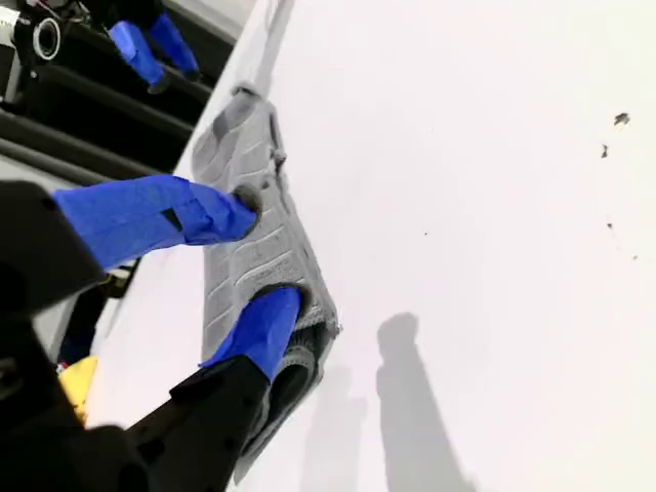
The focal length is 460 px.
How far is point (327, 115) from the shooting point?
0.948 ft

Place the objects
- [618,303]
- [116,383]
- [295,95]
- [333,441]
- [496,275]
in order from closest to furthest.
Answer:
[618,303] < [496,275] < [333,441] < [295,95] < [116,383]

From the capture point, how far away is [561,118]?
0.437ft

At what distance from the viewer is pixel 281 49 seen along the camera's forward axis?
0.444 meters

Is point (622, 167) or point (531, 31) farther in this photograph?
point (531, 31)

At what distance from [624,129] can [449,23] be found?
0.366 feet

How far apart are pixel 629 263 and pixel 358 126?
0.165 meters

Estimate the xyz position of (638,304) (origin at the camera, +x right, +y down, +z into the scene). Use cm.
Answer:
(6.6, 1.3, 9.9)

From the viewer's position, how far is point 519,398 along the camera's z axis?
116 millimetres

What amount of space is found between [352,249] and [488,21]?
0.105m

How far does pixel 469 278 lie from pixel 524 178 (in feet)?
0.110

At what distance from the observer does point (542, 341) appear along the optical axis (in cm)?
11.5

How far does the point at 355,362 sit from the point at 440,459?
0.054m

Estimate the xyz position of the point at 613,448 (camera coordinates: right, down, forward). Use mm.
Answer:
(57, 41, 94)

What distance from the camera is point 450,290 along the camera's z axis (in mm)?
147

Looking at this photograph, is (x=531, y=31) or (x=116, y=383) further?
(x=116, y=383)

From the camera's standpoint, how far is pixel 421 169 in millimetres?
182

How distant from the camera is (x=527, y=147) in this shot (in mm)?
140

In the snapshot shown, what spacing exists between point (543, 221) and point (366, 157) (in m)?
0.112

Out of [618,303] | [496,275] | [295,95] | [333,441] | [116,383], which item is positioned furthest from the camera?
[116,383]

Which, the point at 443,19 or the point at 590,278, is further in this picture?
the point at 443,19

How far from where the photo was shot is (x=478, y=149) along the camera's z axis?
0.520ft

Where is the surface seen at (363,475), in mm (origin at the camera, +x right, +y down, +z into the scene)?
(11, 75, 152)
